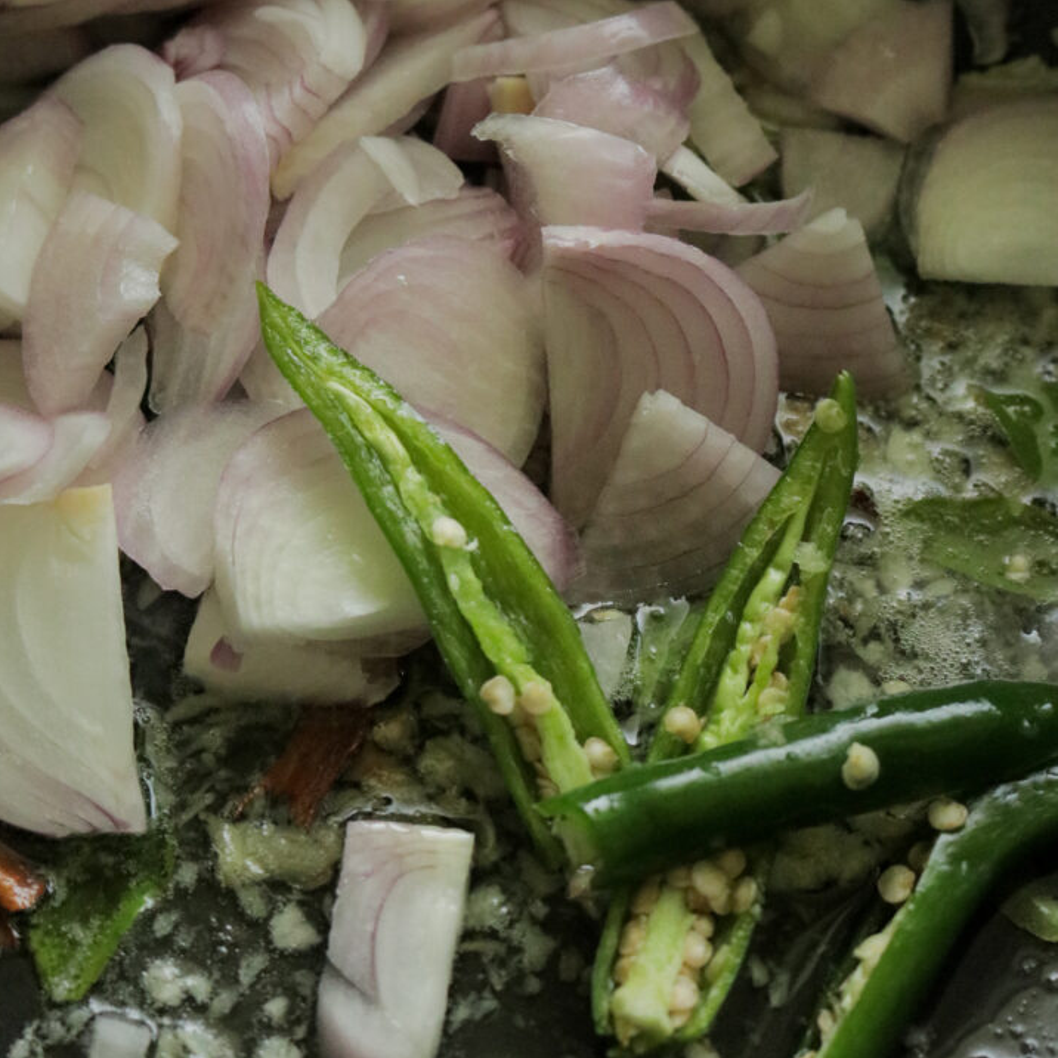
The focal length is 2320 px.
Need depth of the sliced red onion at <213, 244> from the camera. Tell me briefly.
Looks like 222 millimetres.
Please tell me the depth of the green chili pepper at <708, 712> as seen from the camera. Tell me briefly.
207 millimetres from the camera.
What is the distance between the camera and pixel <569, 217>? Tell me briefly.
Looks like 223 millimetres.
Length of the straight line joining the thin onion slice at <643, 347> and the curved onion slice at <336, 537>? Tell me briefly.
I get 35 millimetres.
